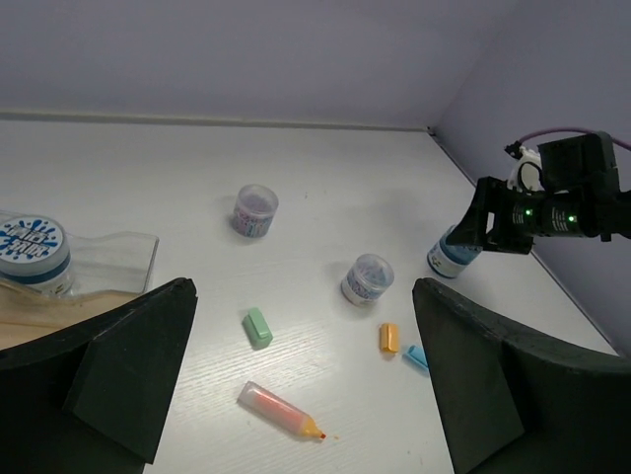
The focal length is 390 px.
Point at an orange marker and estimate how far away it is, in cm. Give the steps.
Pixel: (281, 411)
Edges: (243, 390), (324, 438)
Size in the image = sqrt((324 - 243)^2 + (438 - 390)^2) = 94 px
Real size: about 10.2 cm
Depth = focal length * real size / size in the image = 390 * 10.2 / 94 = 42.3 cm
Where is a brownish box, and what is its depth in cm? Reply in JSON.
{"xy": [39, 320], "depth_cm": 36.9}
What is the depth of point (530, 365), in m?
0.067
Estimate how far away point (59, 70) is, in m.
0.567
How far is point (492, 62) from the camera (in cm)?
88.7
